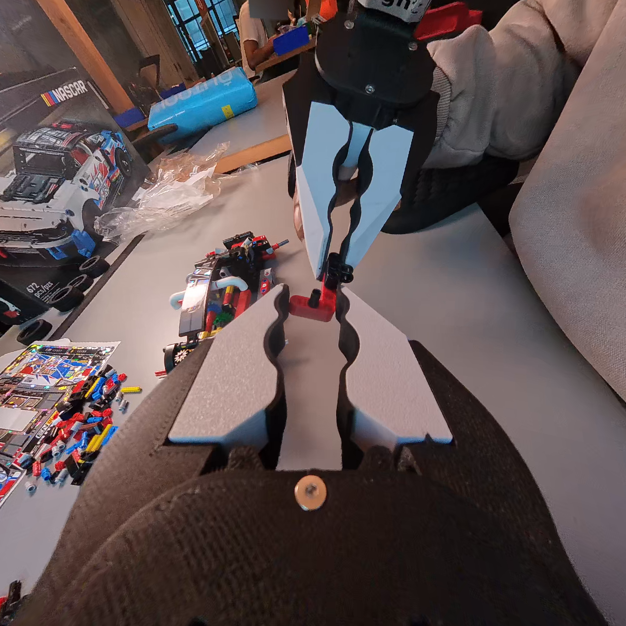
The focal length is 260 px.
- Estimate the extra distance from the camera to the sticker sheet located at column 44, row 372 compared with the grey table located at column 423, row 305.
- 0.10 m
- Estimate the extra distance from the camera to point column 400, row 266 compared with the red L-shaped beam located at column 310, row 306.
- 0.14 m
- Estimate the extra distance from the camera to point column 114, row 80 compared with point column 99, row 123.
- 2.66 m
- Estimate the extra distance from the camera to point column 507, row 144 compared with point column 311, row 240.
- 0.11 m
